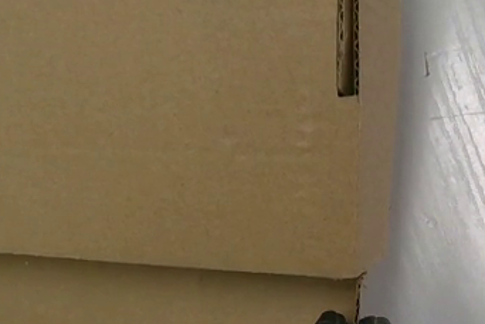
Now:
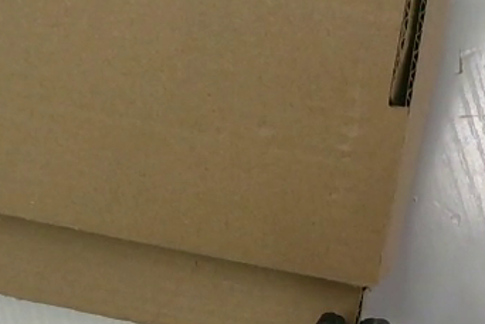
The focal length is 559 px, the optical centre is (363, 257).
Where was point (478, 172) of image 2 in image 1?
[452, 174]
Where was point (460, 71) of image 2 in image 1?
[427, 74]
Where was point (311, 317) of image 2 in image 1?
moved
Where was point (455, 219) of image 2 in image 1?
[432, 224]
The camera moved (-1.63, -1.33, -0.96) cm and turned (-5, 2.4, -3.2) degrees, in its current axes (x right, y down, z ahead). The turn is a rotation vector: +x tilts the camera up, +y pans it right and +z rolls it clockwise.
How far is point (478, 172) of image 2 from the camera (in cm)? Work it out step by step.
Match in image 1: (452, 174)
Lens distortion: small
Corrected for the turn = (452, 174) rotated by (5, -2.4, 3.2) degrees = (435, 129)
Shift in x = 435 - 478 = -43 px
Pixels from centre = 435 - 363 = 72 px
Depth = (focal length * move right - pixels from centre * move ahead) / shift = (559 * (-1.63) - 72 * (-0.96)) / (-43) = (-911.17 - (-69.12)) / (-43) = -842.05 / (-43) = 19.6 cm
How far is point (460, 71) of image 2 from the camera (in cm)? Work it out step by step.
Match in image 1: (427, 74)
Lens distortion: small
Corrected for the turn = (427, 74) rotated by (5, -2.4, 3.2) degrees = (417, 23)
Shift in y = 23 - 71 = -48 px
Pixels from centre = 23 - 257 = -234 px
Depth = (focal length * move down - pixels from centre * move ahead) / shift = (559 * (-1.33) - (-234) * (-0.96)) / (-48) = (-743.47 - 224.64) / (-48) = -968.11 / (-48) = 20.2 cm
